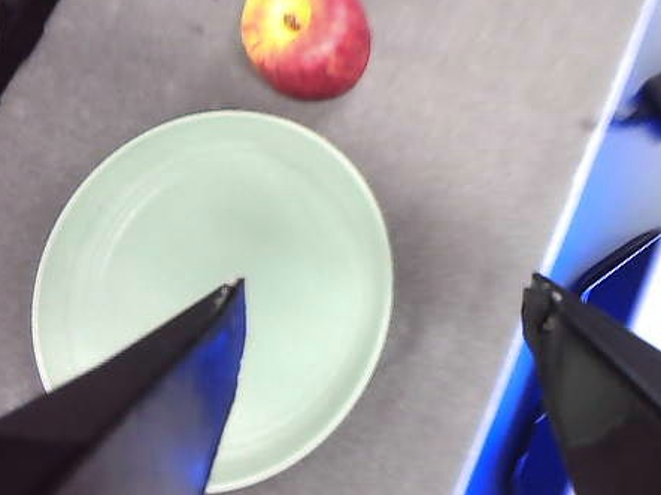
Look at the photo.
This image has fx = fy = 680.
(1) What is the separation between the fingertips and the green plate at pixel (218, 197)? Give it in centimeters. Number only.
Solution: 28.4
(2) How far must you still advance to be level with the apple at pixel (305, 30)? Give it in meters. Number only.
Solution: 0.244
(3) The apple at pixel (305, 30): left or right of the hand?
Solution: left
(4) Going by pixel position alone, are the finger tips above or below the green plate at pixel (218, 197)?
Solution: below
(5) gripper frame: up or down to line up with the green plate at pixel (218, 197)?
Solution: down
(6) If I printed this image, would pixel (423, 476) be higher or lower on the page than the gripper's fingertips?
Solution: lower
